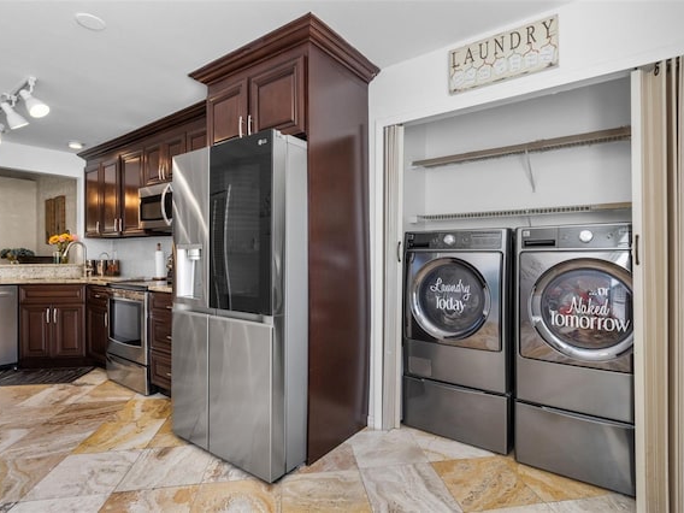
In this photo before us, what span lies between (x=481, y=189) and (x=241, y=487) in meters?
2.42

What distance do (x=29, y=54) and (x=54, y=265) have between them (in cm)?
295

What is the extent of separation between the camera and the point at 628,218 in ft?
7.83

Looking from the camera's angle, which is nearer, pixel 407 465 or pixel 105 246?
pixel 407 465

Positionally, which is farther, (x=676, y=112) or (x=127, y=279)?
(x=127, y=279)

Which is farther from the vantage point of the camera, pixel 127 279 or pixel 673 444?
pixel 127 279

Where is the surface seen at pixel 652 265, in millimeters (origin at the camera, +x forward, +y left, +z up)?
(1717, -1350, -39)

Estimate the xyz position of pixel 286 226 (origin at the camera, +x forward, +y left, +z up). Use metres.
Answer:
(1.99, 0.28, 0.15)

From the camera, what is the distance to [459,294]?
7.88 ft

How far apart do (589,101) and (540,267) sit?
118 cm

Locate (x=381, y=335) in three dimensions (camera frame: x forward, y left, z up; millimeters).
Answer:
(2619, -259, -518)

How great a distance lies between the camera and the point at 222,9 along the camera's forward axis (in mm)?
1990

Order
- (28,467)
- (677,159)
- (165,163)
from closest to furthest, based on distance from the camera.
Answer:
(677,159) < (28,467) < (165,163)

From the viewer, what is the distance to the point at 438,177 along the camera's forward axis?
311cm

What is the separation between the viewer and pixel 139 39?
7.47 feet

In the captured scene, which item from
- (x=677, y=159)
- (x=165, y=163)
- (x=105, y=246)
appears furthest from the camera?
(x=105, y=246)

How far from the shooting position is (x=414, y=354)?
2.57 metres

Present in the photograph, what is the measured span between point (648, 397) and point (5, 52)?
391cm

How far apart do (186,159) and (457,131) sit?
75.9 inches

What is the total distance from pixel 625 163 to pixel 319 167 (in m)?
1.82

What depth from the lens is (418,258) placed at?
2.56 metres

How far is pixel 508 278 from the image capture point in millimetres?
2284

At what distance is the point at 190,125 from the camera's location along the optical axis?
3507 millimetres
